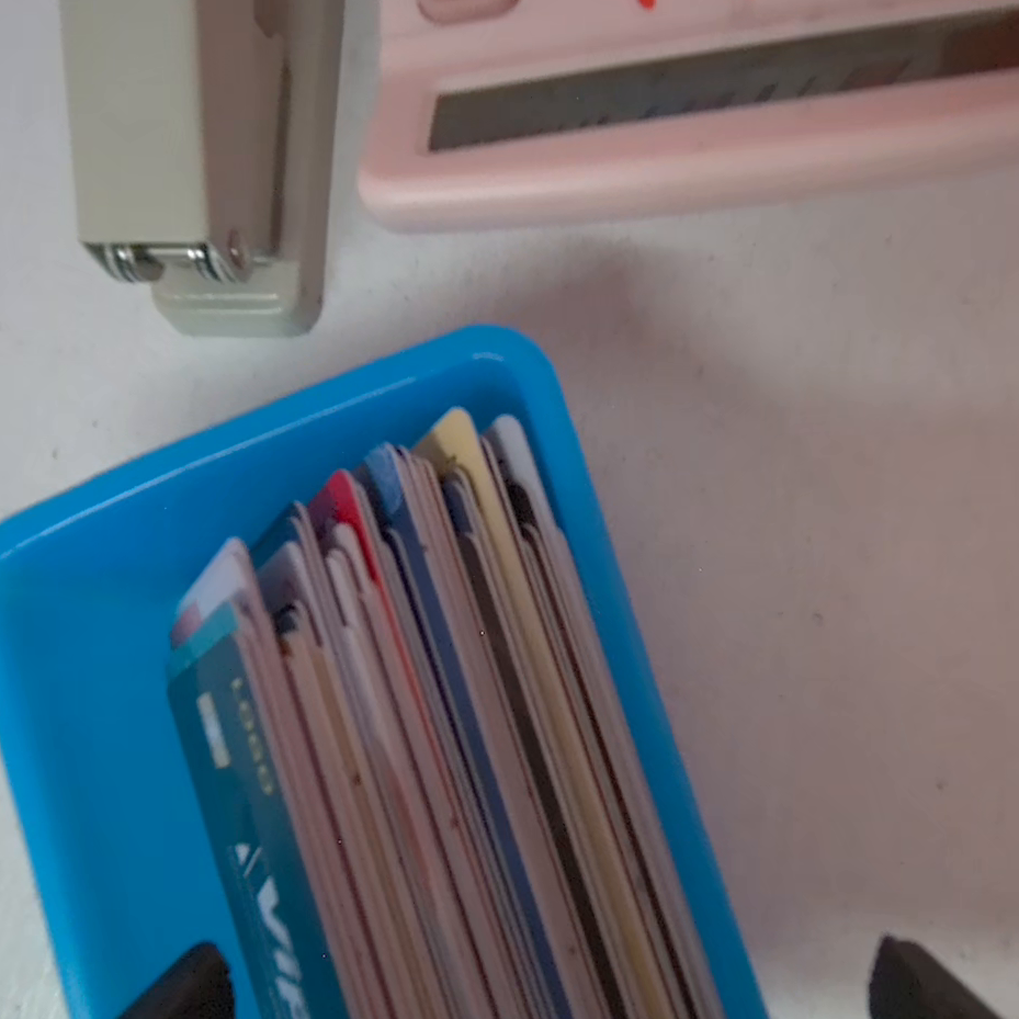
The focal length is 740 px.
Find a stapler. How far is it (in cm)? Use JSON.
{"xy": [205, 115], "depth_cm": 11.7}
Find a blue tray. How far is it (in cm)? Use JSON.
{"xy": [67, 708], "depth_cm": 11.4}
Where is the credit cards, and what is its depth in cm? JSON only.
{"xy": [444, 822], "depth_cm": 9.7}
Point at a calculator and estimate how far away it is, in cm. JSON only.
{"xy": [785, 124], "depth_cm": 9.7}
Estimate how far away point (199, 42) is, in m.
0.114
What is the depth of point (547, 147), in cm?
10.3
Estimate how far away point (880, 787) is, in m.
0.132
